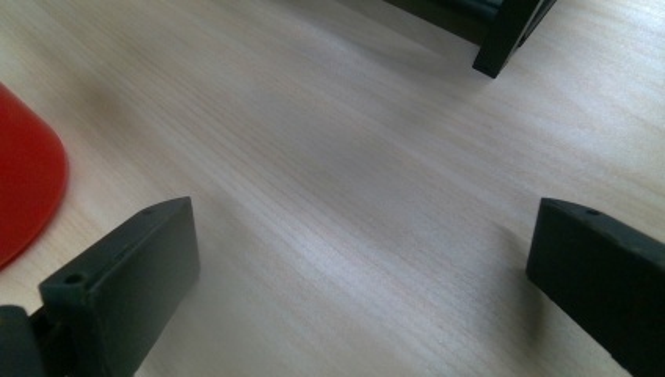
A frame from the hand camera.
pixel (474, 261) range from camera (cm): 9.9
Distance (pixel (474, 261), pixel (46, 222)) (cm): 12.9
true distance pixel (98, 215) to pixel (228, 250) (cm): 4.4
